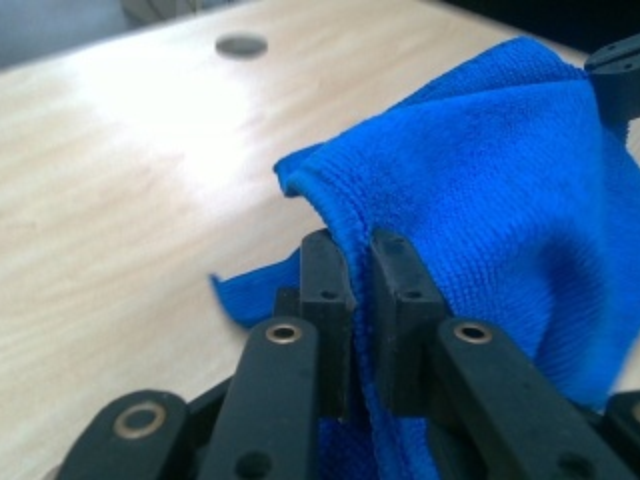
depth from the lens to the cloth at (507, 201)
0.119 m
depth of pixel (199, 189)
0.269 m
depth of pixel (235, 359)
0.195 m
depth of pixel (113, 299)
0.211 m
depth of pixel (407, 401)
0.080 m
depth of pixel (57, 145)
0.288 m
